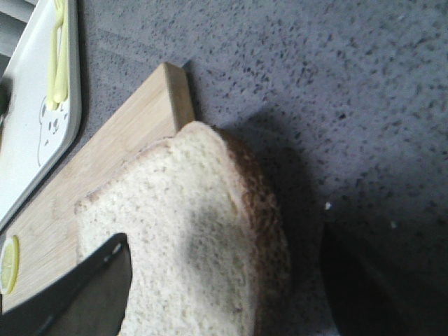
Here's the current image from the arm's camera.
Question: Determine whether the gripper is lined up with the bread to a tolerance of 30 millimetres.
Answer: yes

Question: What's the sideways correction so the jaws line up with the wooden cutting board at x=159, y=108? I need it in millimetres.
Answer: 40 millimetres to the left

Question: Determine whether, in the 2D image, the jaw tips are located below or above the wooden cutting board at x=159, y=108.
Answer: below

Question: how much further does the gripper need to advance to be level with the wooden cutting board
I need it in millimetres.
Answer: 101 millimetres

